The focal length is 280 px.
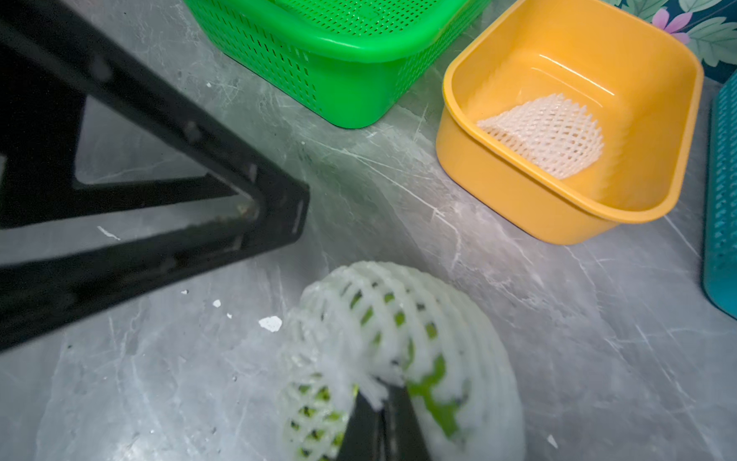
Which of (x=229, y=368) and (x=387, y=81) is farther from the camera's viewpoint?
(x=387, y=81)

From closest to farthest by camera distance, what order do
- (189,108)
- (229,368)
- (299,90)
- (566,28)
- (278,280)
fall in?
(189,108), (229,368), (278,280), (299,90), (566,28)

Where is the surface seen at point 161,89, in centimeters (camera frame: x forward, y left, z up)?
(6.5, 4.8, 3.0)

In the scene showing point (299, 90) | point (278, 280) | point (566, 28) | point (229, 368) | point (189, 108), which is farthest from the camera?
point (566, 28)

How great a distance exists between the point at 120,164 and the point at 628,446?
381 millimetres

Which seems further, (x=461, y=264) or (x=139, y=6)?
(x=139, y=6)

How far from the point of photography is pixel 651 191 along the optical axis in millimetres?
181

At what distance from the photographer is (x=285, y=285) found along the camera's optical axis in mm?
188

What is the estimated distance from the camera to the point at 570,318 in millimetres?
196

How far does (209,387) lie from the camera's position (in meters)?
0.161

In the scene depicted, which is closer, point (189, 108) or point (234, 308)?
point (189, 108)

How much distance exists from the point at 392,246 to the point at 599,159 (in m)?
0.218

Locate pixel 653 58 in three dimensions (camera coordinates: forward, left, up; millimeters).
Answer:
(253, -270, 151)

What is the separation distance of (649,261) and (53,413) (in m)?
0.397

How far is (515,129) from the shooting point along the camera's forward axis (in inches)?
8.55

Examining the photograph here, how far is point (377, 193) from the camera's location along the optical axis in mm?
225

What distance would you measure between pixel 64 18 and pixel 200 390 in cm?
16.5

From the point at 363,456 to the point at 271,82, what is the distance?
26.8 centimetres

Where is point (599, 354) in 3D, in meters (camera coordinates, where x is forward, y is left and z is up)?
(0.187, -0.154, -0.077)

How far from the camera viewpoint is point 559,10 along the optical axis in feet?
0.897

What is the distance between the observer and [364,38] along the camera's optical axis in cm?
15.4

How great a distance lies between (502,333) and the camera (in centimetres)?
18.7

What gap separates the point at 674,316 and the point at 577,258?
74 mm
